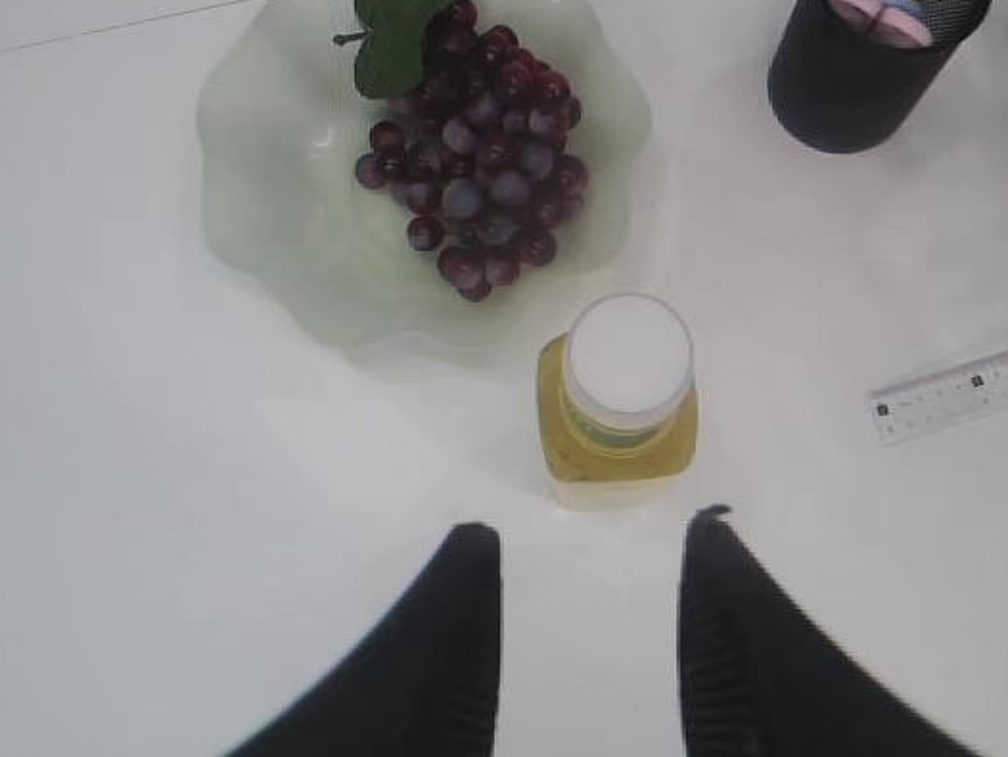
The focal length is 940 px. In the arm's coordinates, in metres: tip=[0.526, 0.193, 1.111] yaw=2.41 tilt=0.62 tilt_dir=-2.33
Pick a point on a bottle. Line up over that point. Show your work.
Bottle: pixel (623, 391)
Going straight down, the gripper lands at: (566, 589)
Offset right in the image ≈ 0.014 m
Offset up in the image ≈ 0.056 m
Image right, in the arm's axes = (cos(yaw), sin(yaw)) = (cos(2.41), sin(2.41)) = (-0.744, 0.668)
Image up, in the arm's axes = (-sin(yaw), cos(yaw)) = (-0.668, -0.744)
Move = offset right × image right + offset up × image up = 0.014 × (-0.744, 0.668) + 0.056 × (-0.668, -0.744) = (-0.048, -0.032) m
Target = tip + move = (0.526, 0.193) + (-0.048, -0.032) = (0.478, 0.161) m
Distance to move = √((-0.048)² + (-0.032)²) = 0.058 m
Lined up to begin with (within 0.02 m)? 0.058 ≥ 0.02, so no
